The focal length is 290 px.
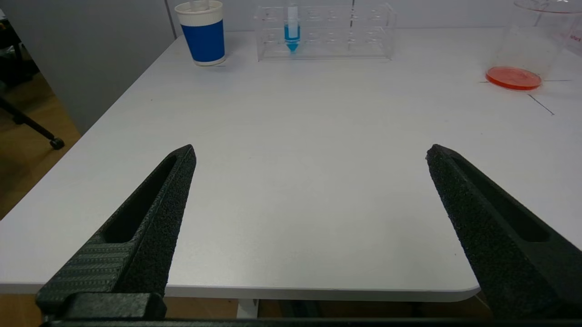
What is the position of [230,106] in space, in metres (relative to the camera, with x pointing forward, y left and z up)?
(0.418, 0.082, 0.078)

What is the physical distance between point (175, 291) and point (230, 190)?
0.103 m

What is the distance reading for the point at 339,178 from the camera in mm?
299

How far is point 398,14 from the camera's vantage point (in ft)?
2.112

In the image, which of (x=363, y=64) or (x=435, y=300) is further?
(x=363, y=64)

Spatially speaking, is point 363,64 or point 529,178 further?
point 363,64

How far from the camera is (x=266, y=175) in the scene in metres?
0.307

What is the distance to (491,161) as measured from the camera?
0.311 metres

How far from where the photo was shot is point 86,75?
32.12 inches

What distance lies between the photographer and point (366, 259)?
9.07 inches

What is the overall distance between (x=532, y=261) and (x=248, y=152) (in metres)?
0.290

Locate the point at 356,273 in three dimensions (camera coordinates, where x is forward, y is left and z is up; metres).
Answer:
(0.221, -0.052, -0.085)

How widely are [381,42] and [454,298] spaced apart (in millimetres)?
477

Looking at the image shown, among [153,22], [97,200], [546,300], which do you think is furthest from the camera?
[153,22]

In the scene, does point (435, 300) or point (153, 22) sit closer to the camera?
point (435, 300)

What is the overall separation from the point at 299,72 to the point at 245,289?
0.376 m

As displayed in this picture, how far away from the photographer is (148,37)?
0.723 m

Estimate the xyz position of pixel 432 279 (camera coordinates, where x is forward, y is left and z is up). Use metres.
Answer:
(0.215, -0.107, -0.088)

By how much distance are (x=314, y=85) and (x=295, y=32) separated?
130mm

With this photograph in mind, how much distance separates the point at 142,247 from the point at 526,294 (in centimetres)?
9.4

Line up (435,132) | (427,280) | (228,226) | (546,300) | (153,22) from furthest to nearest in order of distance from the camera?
(153,22), (435,132), (228,226), (427,280), (546,300)

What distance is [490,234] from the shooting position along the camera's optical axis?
0.082 metres

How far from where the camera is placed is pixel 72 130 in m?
1.722
